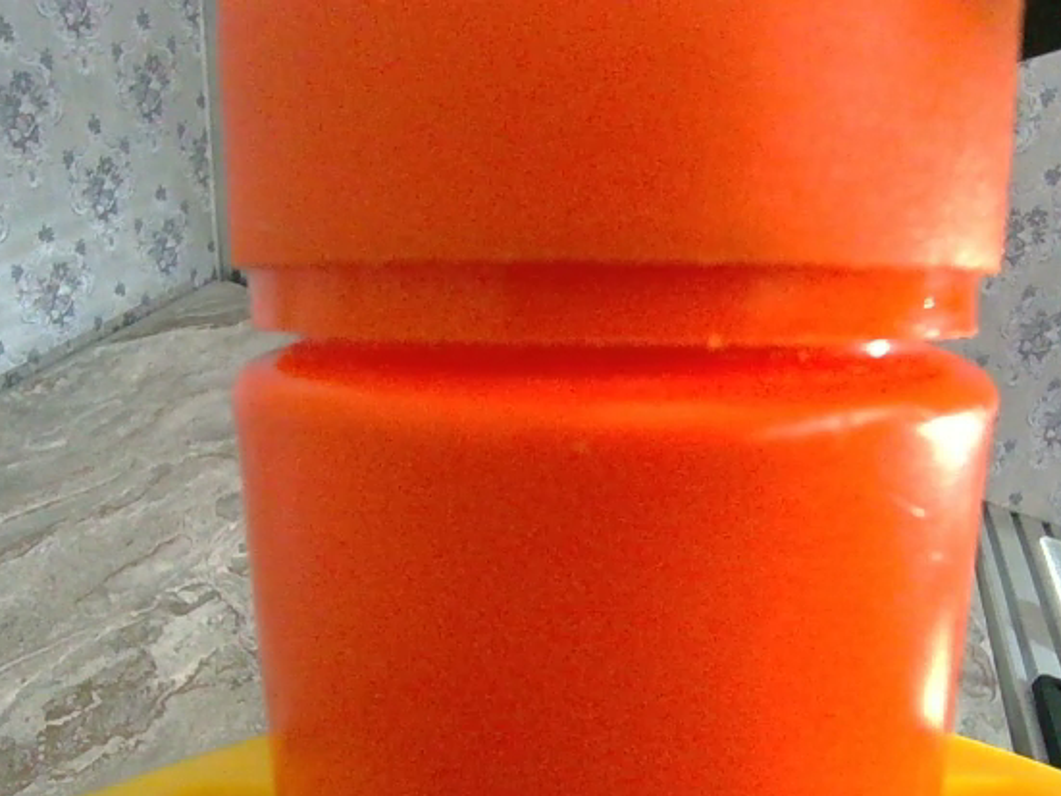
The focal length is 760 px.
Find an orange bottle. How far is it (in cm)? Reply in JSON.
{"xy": [617, 453], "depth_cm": 4.4}
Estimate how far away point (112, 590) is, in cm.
40.9
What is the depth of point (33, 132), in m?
0.50
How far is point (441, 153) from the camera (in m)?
0.04
